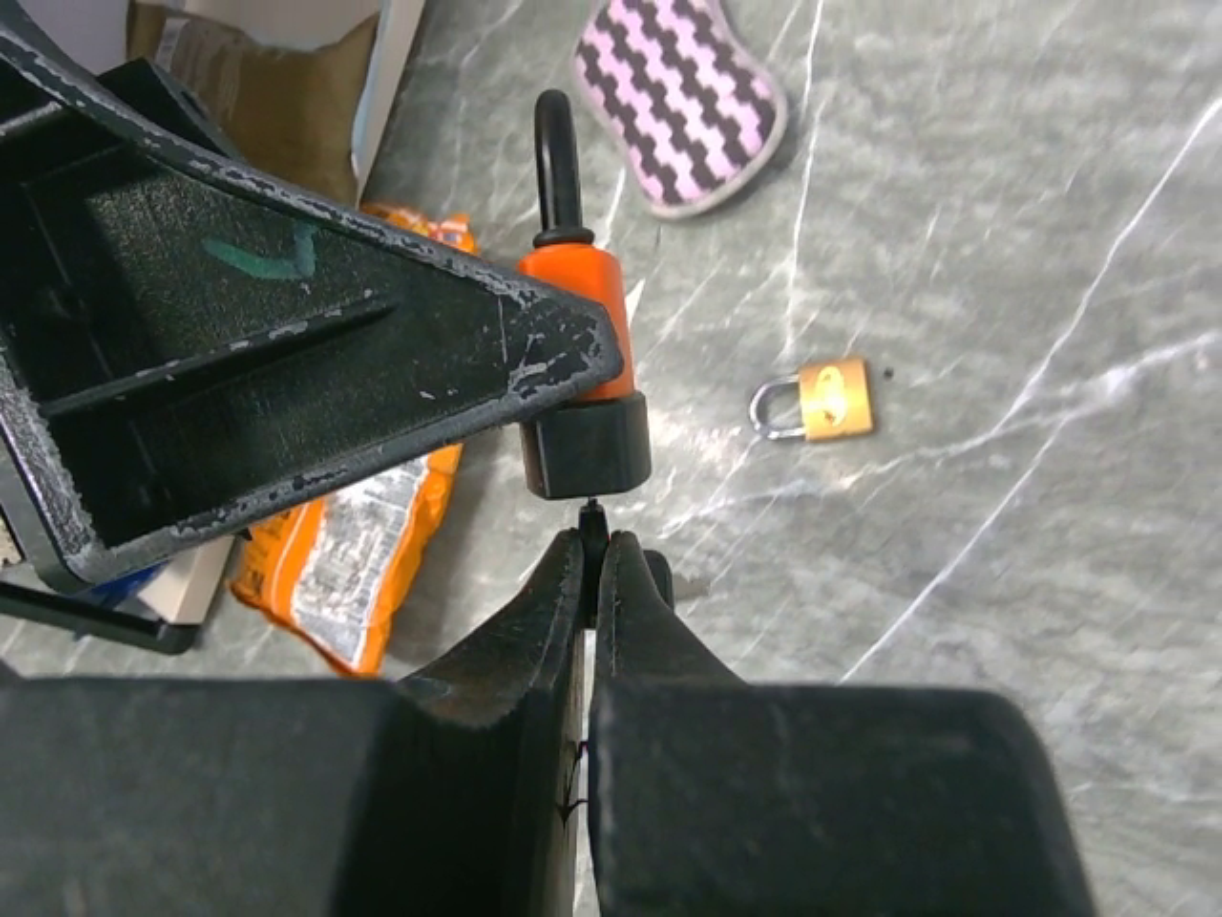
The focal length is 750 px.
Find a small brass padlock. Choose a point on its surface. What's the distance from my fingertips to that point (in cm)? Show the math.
Where the fingertips would meet: pixel (598, 547), depth ≈ 14.9 cm
Small brass padlock: pixel (833, 390), depth ≈ 35.2 cm
Forward = object depth - fingertip depth = 35.2 - 14.9 = 20.3 cm
Right of the fingertips ≈ 10.3 cm
Down from the fingertips ≈ -4.8 cm
Straight-line distance = √(forward² + right² + down²) = √(20.3² + 10.3² + (-4.8)²) = 23.3 cm
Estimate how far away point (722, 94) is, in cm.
38.8
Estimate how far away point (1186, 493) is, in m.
0.30
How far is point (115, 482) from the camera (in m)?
0.11
